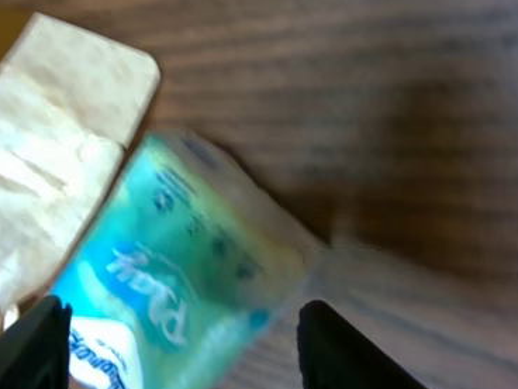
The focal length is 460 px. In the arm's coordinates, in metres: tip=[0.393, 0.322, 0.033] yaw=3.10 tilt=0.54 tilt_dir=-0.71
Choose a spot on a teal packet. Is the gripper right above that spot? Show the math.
Teal packet: at (183, 274)
Spot straight below the gripper: (218, 300)
Error right in the image ≈ -0.008 m
Error up in the image ≈ 0.006 m
Image right, in the arm's axes = (cos(yaw), sin(yaw)) = (cos(3.10), sin(3.10)) = (-0.999, 0.042)
Image up, in the arm's axes = (-sin(yaw), cos(yaw)) = (-0.042, -0.999)
Move = error right * image right + error up * image up = -0.008 * (-0.999, 0.042) + 0.006 * (-0.042, -0.999) = (0.008, -0.006) m
Goal = tip + move = (0.393, 0.322) + (0.008, -0.006) = (0.401, 0.316) m
Distance to move = sqrt(0.008^2 + (-0.006)^2) = 0.010 m
Lined up (within 0.02 m)? 0.010 < 0.02, so yes
